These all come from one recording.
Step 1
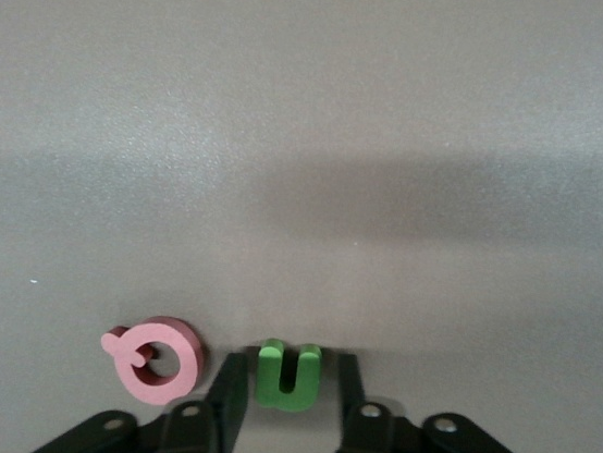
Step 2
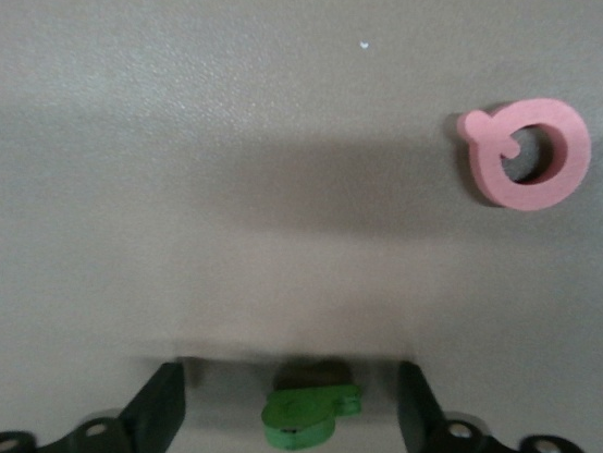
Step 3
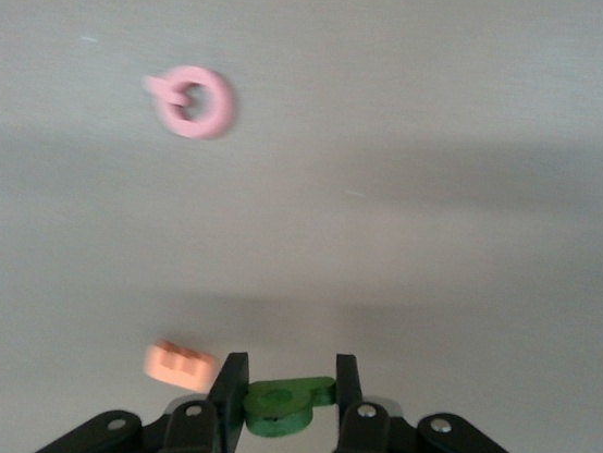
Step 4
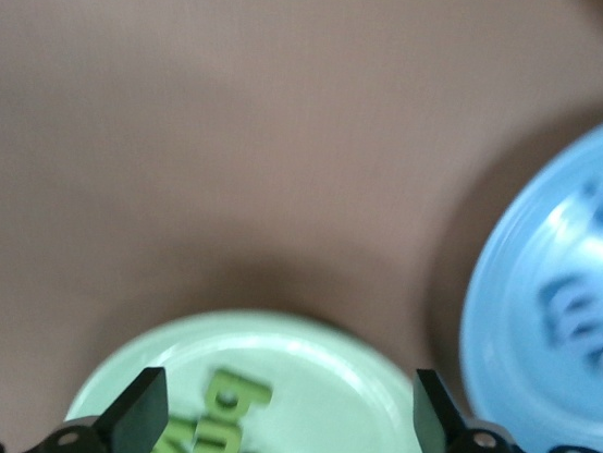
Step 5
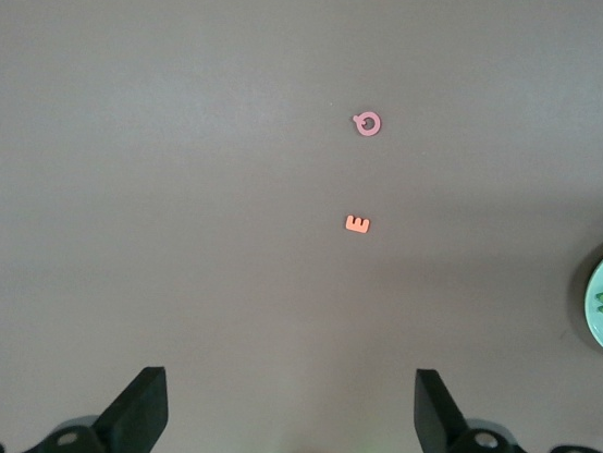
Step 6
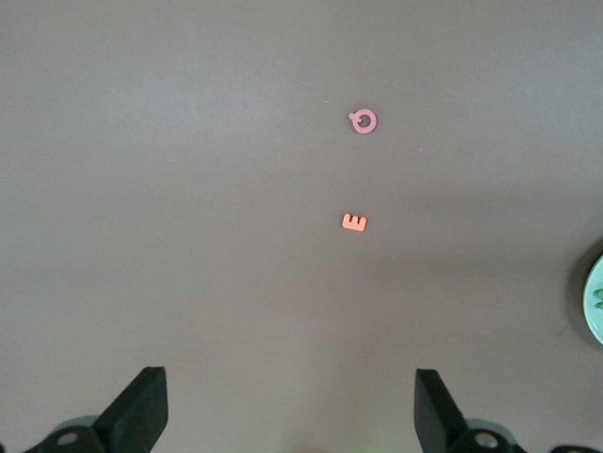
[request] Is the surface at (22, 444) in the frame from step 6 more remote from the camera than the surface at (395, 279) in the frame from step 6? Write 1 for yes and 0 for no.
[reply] 1
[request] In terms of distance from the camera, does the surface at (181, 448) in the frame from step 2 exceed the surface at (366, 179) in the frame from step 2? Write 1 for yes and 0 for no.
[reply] 1
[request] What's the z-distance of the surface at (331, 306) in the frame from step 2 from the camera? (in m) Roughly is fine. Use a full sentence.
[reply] The camera depth at the surface at (331, 306) in the frame from step 2 is 0.14 metres.
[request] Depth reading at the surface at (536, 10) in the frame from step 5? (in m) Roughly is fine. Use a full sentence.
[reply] The surface at (536, 10) in the frame from step 5 has a depth from the camera of 0.55 metres.
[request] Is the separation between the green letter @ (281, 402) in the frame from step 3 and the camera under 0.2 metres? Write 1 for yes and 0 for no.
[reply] 1
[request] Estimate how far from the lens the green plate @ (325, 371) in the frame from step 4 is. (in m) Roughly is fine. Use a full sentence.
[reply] From the lens, the green plate @ (325, 371) in the frame from step 4 is about 0.21 metres away.
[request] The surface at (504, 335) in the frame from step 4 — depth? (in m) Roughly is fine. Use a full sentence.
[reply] In camera coordinates, the surface at (504, 335) in the frame from step 4 has a depth of 0.20 metres.
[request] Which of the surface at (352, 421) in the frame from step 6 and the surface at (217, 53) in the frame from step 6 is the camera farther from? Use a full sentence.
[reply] Of the surface at (352, 421) in the frame from step 6 and the surface at (217, 53) in the frame from step 6, the camera is farther from the surface at (352, 421) in the frame from step 6.
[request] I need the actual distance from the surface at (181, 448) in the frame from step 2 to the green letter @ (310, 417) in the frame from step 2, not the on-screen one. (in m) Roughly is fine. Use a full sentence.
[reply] A string stretched from the surface at (181, 448) in the frame from step 2 to the green letter @ (310, 417) in the frame from step 2 would measure 0.06 metres.
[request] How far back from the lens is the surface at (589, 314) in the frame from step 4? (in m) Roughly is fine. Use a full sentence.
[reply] The z-distance from the camera to the surface at (589, 314) in the frame from step 4 is 0.20 metres.
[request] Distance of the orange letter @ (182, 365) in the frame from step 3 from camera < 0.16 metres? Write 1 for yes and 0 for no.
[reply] 0
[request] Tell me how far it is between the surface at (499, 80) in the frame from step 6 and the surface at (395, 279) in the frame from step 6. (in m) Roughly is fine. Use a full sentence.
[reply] Measured point to point, the surface at (499, 80) in the frame from step 6 and the surface at (395, 279) in the frame from step 6 are 0.31 metres apart.
